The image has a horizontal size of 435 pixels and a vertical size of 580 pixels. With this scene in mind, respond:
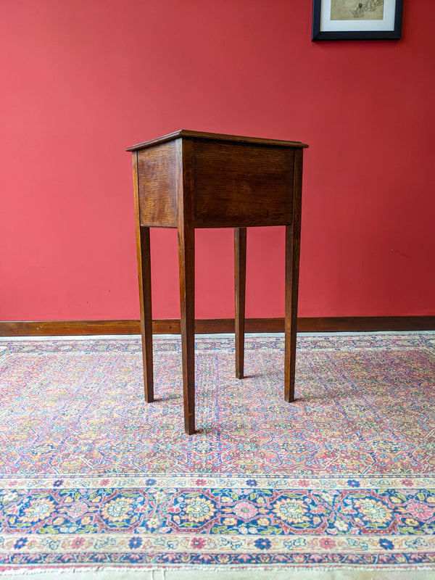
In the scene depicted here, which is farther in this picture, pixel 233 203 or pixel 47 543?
pixel 233 203

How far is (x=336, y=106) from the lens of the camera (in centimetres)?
226

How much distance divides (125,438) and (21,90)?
6.01 feet

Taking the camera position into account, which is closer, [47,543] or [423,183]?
[47,543]

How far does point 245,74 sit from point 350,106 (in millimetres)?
561

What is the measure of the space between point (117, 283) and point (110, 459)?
1283 mm

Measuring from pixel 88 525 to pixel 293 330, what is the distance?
869mm

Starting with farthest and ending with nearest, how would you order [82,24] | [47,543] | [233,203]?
[82,24], [233,203], [47,543]

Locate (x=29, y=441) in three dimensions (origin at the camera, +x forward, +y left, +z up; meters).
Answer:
(1.31, 0.56, -0.45)

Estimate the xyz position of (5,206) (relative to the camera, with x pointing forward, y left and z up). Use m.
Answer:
(2.30, 1.10, 0.43)

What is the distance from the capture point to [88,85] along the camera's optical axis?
2213mm

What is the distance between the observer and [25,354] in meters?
2.12

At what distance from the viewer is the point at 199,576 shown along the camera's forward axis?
2.70 feet

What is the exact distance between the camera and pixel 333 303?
241 cm

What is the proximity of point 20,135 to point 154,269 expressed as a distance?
0.95m

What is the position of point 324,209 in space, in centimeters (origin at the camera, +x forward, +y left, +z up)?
(233, -56, 43)

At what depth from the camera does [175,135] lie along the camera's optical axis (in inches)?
46.7

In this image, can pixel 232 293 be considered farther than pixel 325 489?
Yes

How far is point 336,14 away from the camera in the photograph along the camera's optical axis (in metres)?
2.18

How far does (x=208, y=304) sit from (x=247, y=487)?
4.54 feet

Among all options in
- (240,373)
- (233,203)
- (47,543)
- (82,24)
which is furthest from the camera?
(82,24)

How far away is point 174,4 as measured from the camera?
2164 mm

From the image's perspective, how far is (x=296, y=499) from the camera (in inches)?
40.3
